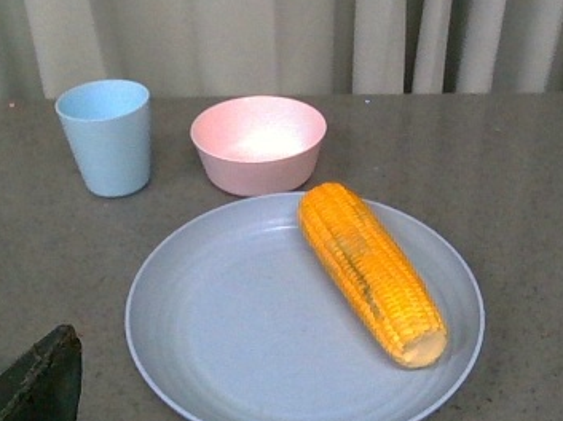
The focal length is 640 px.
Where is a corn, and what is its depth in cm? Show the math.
Pixel: (350, 241)
Endpoints: (345, 295), (403, 253)
Apparent span = sqrt((403 - 345)**2 + (295 - 253)**2) = 72 px
Actual span ~ 4.6 cm
Distance = focal length * actual span / apparent span = 640 * 4.6 / 72 = 40.9 cm
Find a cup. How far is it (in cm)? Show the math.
Pixel: (117, 157)
Endpoints: (102, 80), (102, 195)
Apparent span = 195 - 80 = 115 px
Actual span ~ 10.1 cm
Distance = focal length * actual span / apparent span = 640 * 10.1 / 115 = 56.2 cm
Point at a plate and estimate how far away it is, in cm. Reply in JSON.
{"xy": [244, 337], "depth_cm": 41.0}
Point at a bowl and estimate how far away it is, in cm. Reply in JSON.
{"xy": [259, 142], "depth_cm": 60.8}
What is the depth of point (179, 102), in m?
0.72
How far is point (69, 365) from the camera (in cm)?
9.4
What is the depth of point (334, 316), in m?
0.42
